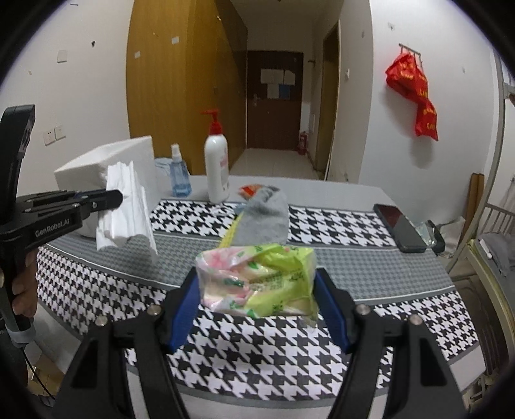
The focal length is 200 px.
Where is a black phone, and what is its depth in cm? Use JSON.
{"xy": [405, 234], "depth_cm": 31.9}
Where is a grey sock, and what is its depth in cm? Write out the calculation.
Location: (263, 223)
Opposite edges: (241, 216), (288, 216)
Size in the image = 288 - 241 = 47 px
Real size ≈ 7.3 cm
Distance from the camera = focal length · real size / size in the image = 200 · 7.3 / 47 = 31.1 cm
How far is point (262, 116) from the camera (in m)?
3.446
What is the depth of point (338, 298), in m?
0.083
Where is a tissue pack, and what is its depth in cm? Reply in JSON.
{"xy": [263, 279], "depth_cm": 10.5}
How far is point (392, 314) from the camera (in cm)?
19.6
